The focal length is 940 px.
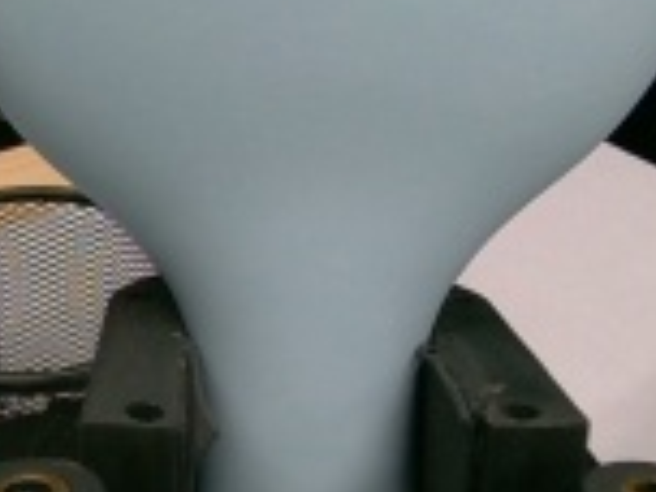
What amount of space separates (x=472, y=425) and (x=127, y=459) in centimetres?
3.0

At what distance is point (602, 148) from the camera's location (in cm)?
58.4

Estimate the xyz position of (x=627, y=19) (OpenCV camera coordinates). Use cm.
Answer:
(2.3, -1.7, 7.8)

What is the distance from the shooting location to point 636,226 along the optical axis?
0.514 metres

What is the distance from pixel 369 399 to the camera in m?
0.092

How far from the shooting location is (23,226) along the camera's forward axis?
0.923 ft

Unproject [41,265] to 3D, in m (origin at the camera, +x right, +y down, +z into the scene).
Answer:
(-0.091, 0.006, 0.289)

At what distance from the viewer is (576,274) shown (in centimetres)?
46.6

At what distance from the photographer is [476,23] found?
0.074 metres

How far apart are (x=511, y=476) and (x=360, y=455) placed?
18mm

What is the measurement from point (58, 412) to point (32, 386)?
0.49 inches

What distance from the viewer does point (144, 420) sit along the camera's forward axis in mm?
77

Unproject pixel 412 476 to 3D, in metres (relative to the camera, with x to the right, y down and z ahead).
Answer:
(0.008, 0.024, 0.096)

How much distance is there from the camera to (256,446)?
0.292 feet

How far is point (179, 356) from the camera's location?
0.088m

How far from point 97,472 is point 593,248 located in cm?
44.0
